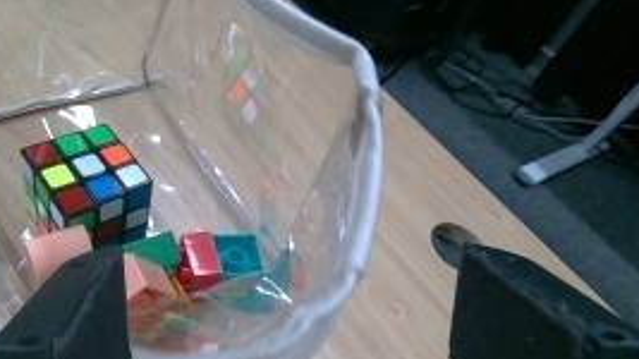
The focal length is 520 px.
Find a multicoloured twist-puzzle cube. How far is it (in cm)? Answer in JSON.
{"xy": [87, 180], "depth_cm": 29.1}
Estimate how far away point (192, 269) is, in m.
0.30
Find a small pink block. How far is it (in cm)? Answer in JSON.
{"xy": [61, 245], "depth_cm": 27.6}
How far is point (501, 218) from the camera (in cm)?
46.0
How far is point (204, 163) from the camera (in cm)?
40.3
